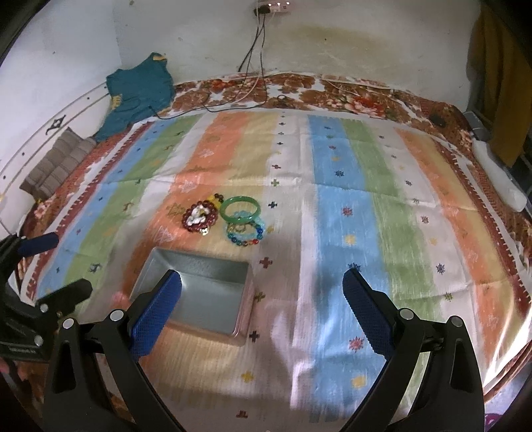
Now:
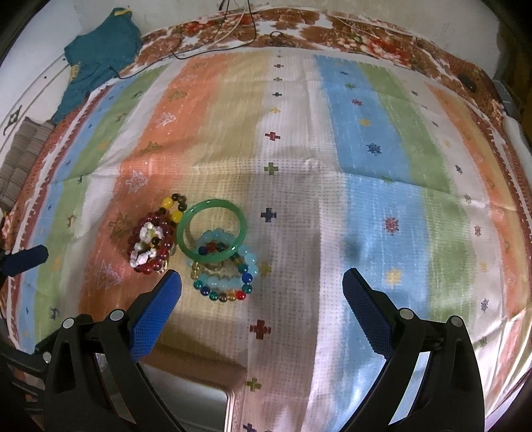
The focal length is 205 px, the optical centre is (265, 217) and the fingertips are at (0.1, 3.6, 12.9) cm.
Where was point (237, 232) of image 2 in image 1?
[254, 212]
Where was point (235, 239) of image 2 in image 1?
[253, 214]
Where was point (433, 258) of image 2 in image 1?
[381, 231]
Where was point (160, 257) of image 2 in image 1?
[207, 222]
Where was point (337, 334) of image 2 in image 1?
[314, 266]
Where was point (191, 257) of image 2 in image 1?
[227, 221]
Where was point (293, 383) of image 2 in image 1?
[286, 292]
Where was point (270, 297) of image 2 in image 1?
[272, 243]
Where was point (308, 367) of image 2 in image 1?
[295, 281]
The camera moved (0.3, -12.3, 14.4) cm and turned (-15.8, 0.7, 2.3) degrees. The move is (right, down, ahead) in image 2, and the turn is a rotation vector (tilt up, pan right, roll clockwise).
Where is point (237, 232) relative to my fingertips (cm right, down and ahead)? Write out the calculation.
Match in image 1: (254, 212)
Lens distortion: small
Corrected for the turn = (254, 212) rotated by (15.8, -0.7, -2.3) degrees = (250, 154)
Disparity in y = 154 − 232 = -78 px
Pixels from centre = 154 − 217 = -63 px
Depth = (focal length × move down − pixels from centre × move ahead) ÷ disparity = (205 × (-12.3) − (-63) × 14.4) ÷ (-78) = (-2521.5 − (-907.2)) ÷ (-78) = -1614.3 ÷ (-78) = 20.7 cm
Right of the camera = (x − centre x) × depth ÷ focal length = (237 − 265) × 20.7 ÷ 205 = -2.8 cm
Down from the camera = (y − centre y) × depth ÷ focal length = (232 − 217) × 20.7 ÷ 205 = 1.5 cm
From the fingertips = (right, down, depth) − fingertips = (-2.8, 1.5, 20.7) − (0.1, 3.6, 12.9) = (-2.9, -2.1, 7.8) cm
Between the fingers? no
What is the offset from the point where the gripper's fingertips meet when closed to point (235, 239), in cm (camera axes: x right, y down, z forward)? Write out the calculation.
Match in image 1: (253, 214)
Lens distortion: small
Corrected for the turn = (253, 214) rotated by (15.8, -0.7, -2.3) degrees = (249, 156)
Disparity in y = 156 − 239 = -83 px
Pixels from centre = 156 − 217 = -61 px
Depth = (focal length × move down − pixels from centre × move ahead) ÷ disparity = (205 × (-12.3) − (-61) × 14.4) ÷ (-83) = (-2521.5 − (-878.4)) ÷ (-83) = -1643.1 ÷ (-83) = 19.8 cm
Right of the camera = (x − centre x) × depth ÷ focal length = (235 − 265) × 19.8 ÷ 205 = -2.9 cm
Down from the camera = (y − centre y) × depth ÷ focal length = (239 − 217) × 19.8 ÷ 205 = 2.1 cm
From the fingertips = (right, down, depth) − fingertips = (-2.9, 2.1, 19.8) − (0.1, 3.6, 12.9) = (-3.0, -1.5, 6.9) cm
Between the fingers? no
